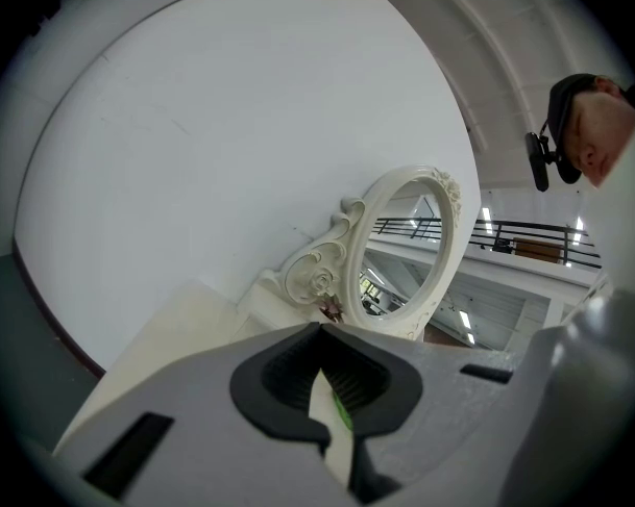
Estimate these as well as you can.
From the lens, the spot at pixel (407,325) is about 0.56 m away.
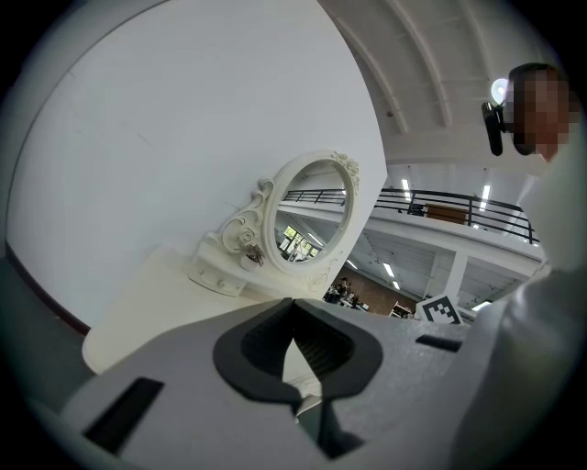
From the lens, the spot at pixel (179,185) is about 0.37 m away.
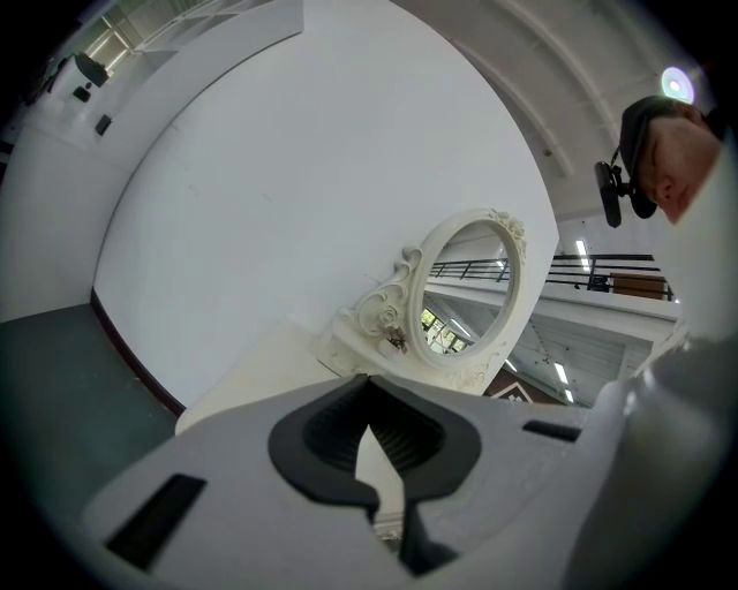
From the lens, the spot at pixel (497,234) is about 0.64 m away.
